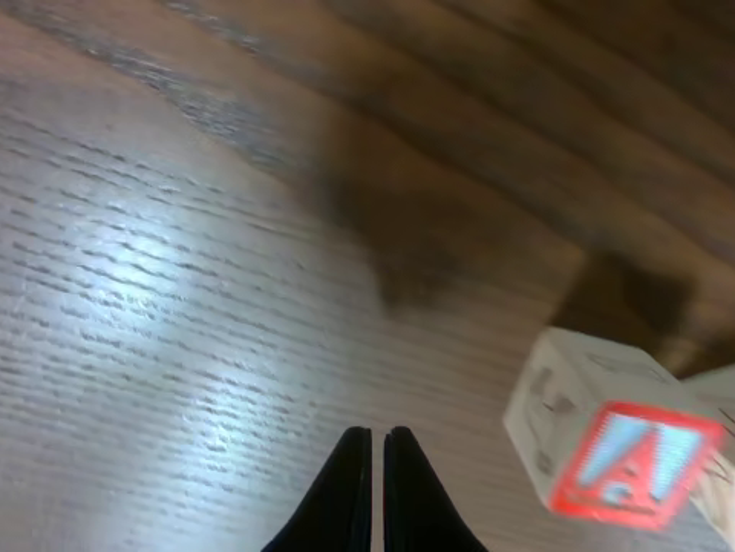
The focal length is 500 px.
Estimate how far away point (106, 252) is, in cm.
10.7
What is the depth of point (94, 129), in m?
0.10
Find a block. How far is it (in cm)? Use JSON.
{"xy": [617, 437], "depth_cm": 9.9}
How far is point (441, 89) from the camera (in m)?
0.10
